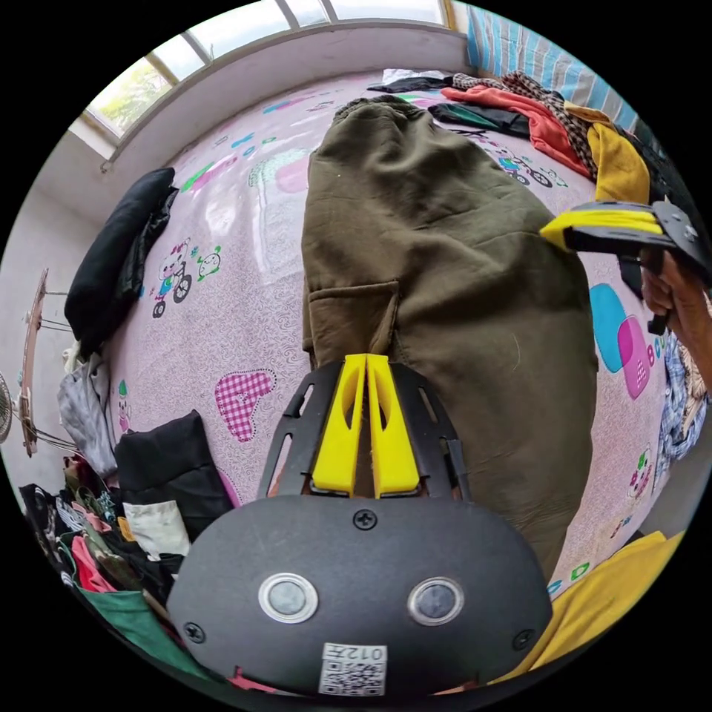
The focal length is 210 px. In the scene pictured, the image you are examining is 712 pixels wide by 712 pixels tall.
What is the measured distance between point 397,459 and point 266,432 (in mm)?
189

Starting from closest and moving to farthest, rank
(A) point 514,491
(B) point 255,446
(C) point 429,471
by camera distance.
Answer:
(C) point 429,471
(A) point 514,491
(B) point 255,446

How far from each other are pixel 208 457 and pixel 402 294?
0.304 meters

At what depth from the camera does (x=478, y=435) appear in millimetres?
147

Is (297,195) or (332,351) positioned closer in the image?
(332,351)

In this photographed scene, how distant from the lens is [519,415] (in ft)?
0.452

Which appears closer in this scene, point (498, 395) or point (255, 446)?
point (498, 395)

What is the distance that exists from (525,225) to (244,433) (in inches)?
15.04

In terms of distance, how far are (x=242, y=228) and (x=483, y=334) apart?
1.245 ft

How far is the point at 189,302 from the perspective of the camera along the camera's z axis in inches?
10.67

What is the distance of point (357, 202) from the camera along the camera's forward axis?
0.173m

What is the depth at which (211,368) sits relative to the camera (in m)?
0.240

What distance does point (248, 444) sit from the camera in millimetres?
215

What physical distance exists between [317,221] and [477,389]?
207 mm

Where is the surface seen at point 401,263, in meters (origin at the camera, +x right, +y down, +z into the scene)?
(0.035, -0.084, 0.163)

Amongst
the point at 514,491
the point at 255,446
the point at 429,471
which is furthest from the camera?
the point at 255,446

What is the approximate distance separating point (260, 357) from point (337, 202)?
0.619 ft

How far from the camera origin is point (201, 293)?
267mm

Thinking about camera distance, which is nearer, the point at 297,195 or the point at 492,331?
the point at 492,331

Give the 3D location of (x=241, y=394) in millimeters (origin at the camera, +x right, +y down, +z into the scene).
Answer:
(-144, 37, 227)

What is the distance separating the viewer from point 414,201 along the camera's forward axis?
173 millimetres

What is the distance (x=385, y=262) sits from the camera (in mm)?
165

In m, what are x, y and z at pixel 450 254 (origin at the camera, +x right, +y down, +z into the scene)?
(0.078, -0.093, 0.154)
